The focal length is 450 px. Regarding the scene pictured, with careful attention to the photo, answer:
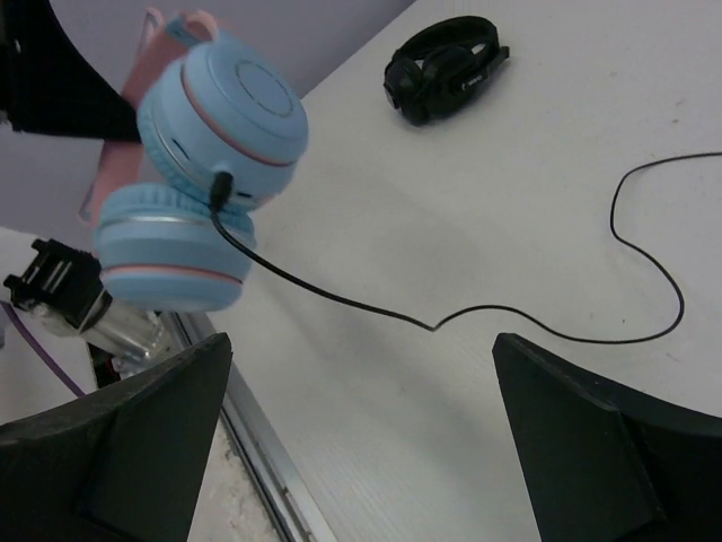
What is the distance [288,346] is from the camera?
472mm

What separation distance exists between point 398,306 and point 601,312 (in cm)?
17.9

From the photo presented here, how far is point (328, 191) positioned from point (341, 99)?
0.22 meters

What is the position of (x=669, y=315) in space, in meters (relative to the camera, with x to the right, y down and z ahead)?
(0.227, 0.031, 0.329)

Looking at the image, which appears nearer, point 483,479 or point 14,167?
point 483,479

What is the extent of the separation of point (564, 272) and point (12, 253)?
1.725 feet

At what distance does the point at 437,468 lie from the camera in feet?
1.10

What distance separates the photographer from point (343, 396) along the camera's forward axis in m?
0.41

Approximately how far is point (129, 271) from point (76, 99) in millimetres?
162

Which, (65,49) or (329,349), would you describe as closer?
(65,49)

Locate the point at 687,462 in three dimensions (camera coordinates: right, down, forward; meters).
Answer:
(0.045, 0.026, 0.062)

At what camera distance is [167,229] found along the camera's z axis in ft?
0.69

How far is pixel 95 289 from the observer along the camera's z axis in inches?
18.81

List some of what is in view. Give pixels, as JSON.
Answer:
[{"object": "cable", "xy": [474, 307]}]

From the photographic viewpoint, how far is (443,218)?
482 millimetres

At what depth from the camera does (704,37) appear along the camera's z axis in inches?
18.64

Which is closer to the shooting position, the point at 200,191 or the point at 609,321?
the point at 200,191

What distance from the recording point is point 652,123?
43.8 cm
